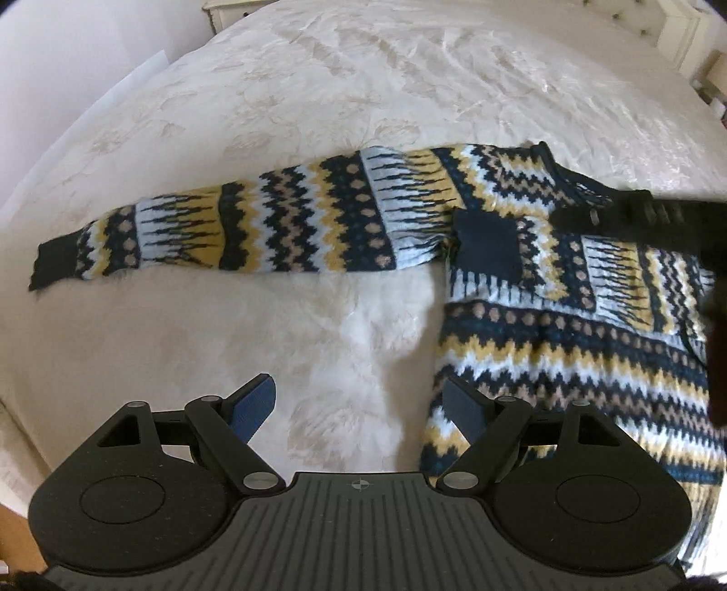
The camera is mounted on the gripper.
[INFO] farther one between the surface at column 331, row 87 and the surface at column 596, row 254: surface at column 331, row 87
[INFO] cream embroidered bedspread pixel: column 363, row 82
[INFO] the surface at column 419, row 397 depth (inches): 9.0
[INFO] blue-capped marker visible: No.
